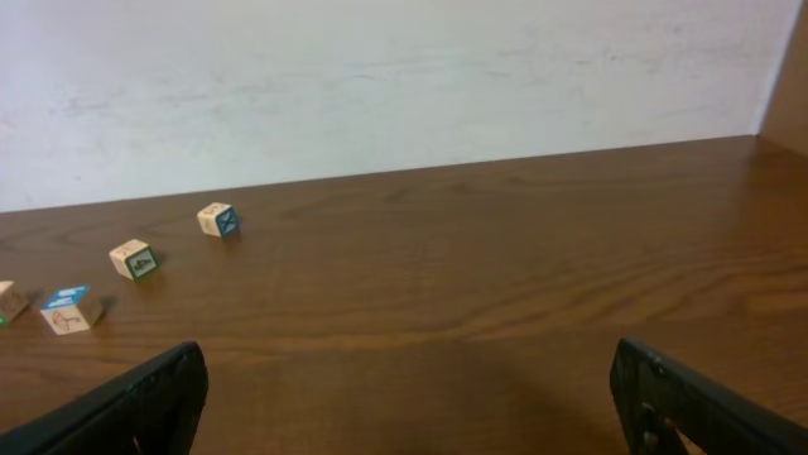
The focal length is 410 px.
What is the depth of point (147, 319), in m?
0.38
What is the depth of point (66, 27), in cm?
49.8
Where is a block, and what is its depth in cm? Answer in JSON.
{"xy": [71, 311], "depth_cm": 36.2}
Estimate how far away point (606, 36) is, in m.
0.54
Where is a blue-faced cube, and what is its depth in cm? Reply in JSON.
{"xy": [217, 216], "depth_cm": 48.4}
